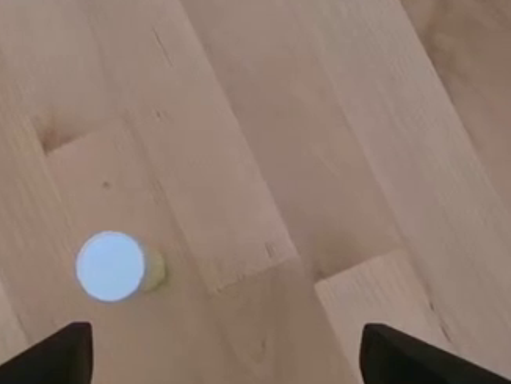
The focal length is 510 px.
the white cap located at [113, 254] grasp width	2.6 centimetres
